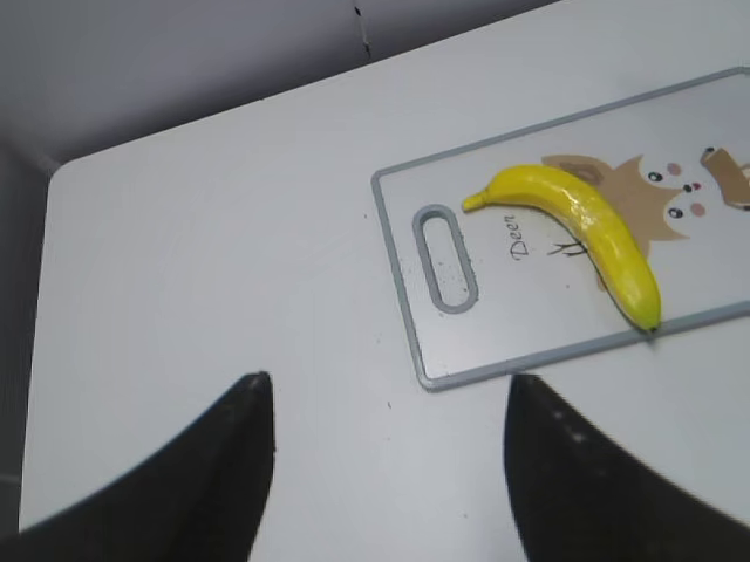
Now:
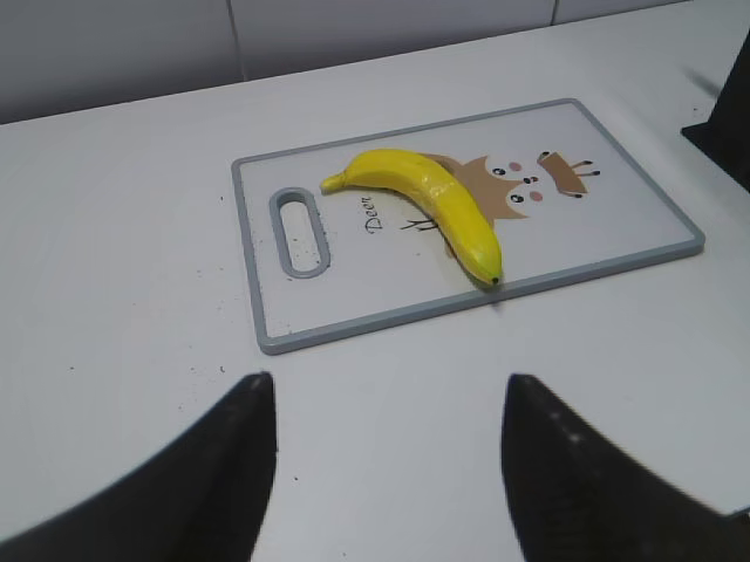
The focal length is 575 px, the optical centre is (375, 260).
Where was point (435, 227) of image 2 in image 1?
[584, 252]
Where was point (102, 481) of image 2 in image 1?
[306, 509]
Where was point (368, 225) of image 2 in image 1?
[513, 250]
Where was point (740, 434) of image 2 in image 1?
out of view
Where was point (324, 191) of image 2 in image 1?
[465, 210]
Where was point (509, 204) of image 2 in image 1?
[666, 220]
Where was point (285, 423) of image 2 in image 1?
[450, 465]
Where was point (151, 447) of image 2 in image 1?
[340, 481]
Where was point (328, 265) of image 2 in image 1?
[477, 298]
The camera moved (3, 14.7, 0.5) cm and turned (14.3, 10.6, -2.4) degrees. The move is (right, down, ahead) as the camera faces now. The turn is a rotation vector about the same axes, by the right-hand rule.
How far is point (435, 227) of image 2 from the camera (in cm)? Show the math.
Match in image 1: (584, 252)
Lens distortion: small
Corrected for the turn = (584, 252) rotated by (-14.3, -10.6, 2.4) degrees = (471, 402)
Shift in y = 402 - 227 = 175 px
Pixels from centre = 402 - 260 = 142 px
Depth = (focal length * move down - pixels from centre * move ahead) / shift = (575 * 14.7 - 142 * 0.5) / 175 = (8452.5 - 71) / 175 = 8381.5 / 175 = 47.9 cm
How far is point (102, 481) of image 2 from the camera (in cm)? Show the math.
Match in image 1: (306, 509)
Lens distortion: small
Corrected for the turn = (306, 509) rotated by (-14.3, -10.6, 2.4) degrees = (156, 716)
Shift in y = 716 - 481 = 235 px
Pixels from centre = 716 - 260 = 456 px
Depth = (focal length * move down - pixels from centre * move ahead) / shift = (575 * 14.7 - 456 * 0.5) / 235 = (8452.5 - 228) / 235 = 8224.5 / 235 = 35.0 cm
